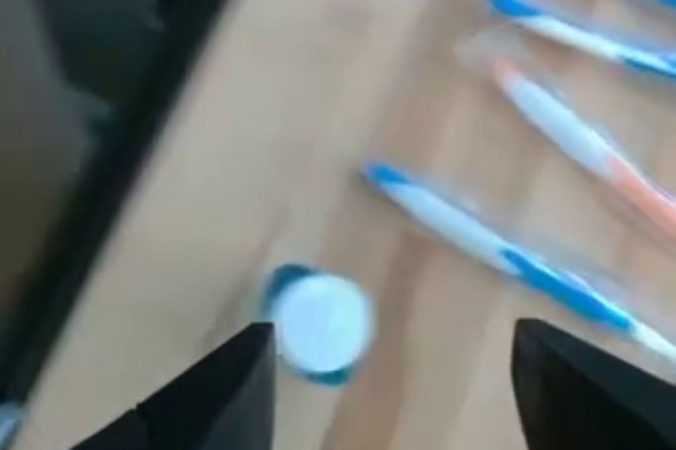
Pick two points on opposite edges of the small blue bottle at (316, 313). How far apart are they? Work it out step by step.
True size ~ 2.3 cm
Edges: (297, 372), (330, 274)
Size in the image = sqrt((330 - 297)**2 + (372 - 274)**2) = 103 px
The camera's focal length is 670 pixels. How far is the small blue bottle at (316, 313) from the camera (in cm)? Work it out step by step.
Depth = focal length * true size / size in the image = 670 * 2.3 / 103 = 15.0 cm
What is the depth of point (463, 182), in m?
0.261
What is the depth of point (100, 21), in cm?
26.0
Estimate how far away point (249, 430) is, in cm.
8.4
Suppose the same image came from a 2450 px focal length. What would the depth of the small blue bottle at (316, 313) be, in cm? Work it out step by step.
Depth = focal length * true size / size in the image = 2450 * 2.3 / 103 = 54.7 cm
